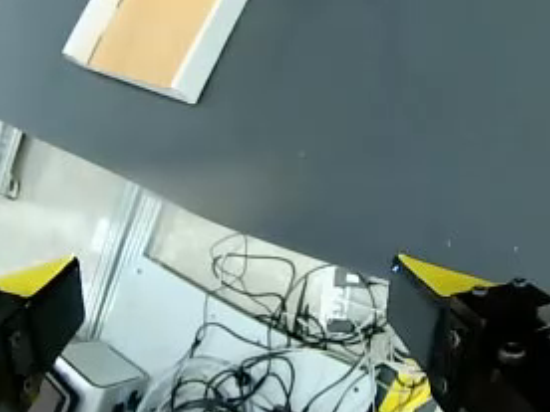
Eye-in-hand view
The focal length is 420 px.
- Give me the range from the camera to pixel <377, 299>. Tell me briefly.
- About 1023 millimetres.
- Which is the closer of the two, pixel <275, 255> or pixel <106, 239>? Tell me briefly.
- Pixel <275, 255> is closer.
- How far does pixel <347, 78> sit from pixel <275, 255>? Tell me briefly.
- The distance is about 827 millimetres.
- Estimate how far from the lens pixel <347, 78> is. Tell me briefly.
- Somewhere near 355 millimetres.
